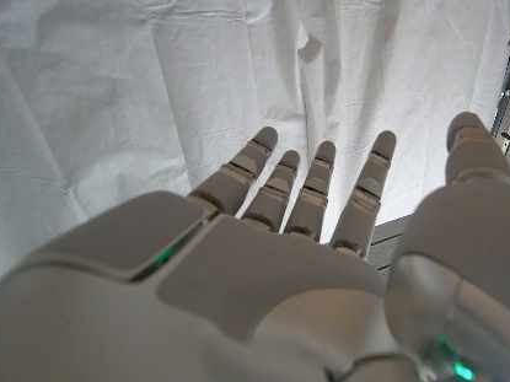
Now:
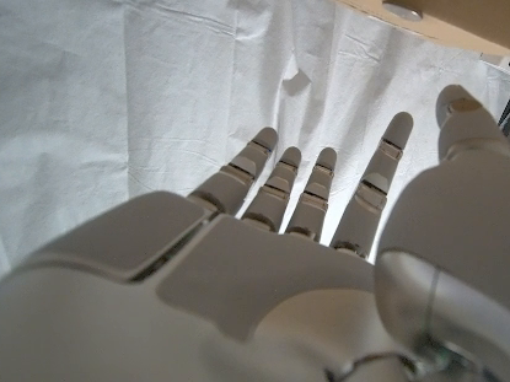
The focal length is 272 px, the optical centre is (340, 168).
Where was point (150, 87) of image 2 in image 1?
[188, 90]
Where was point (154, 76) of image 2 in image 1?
[188, 79]
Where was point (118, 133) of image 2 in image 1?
[172, 139]
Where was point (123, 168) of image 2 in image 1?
[183, 171]
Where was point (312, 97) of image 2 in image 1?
[327, 59]
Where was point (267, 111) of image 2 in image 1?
[290, 84]
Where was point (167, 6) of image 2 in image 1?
[184, 10]
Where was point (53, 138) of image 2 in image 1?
[124, 157]
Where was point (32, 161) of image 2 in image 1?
[113, 182]
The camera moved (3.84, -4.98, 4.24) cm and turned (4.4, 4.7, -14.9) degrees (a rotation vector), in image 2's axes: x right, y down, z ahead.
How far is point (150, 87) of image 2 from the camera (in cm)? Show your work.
In image 1: (188, 90)
Lens distortion: small, but non-square pixels can throw off triangulation
Estimated depth ≈ 52.2 cm
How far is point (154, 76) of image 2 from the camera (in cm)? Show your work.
In image 1: (188, 79)
Lens distortion: small, but non-square pixels can throw off triangulation
Estimated depth ≈ 51.5 cm
